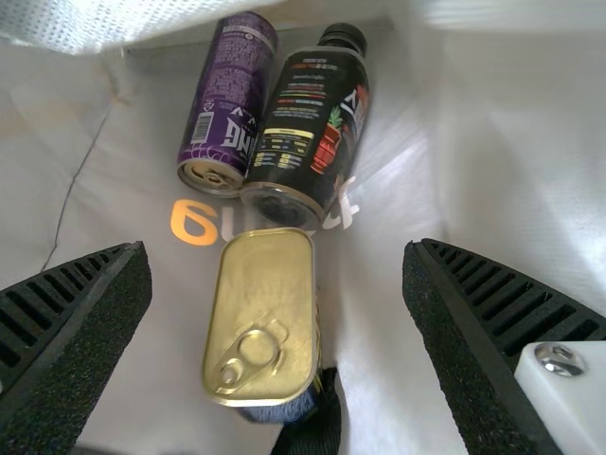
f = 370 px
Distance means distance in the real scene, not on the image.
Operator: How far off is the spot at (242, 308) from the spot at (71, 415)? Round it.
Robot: 0.13 metres.
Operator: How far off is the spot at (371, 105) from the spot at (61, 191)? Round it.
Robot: 0.28 metres.
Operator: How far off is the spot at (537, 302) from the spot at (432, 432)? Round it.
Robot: 0.18 metres.
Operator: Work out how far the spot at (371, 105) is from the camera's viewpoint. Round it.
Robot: 0.32 metres.
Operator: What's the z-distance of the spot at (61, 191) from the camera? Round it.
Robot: 0.31 metres.
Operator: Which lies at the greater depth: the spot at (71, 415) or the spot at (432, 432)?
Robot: The spot at (432, 432).
